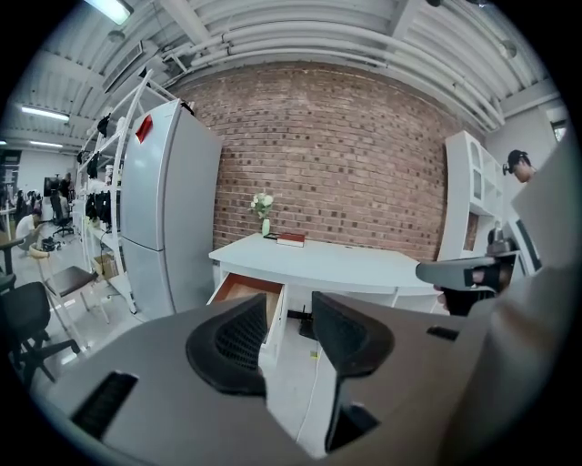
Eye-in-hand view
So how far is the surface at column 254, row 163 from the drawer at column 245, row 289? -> About 36.1 inches apart.
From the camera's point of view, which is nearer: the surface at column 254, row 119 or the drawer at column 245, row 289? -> The drawer at column 245, row 289.
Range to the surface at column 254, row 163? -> Depth: 39.9 inches.
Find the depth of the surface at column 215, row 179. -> It's 38.5 inches away.
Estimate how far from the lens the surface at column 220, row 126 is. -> About 38.5 inches.
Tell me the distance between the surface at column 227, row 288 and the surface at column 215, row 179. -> I get 32.6 inches.
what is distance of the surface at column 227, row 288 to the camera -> It's roughly 24.2 inches from the lens.
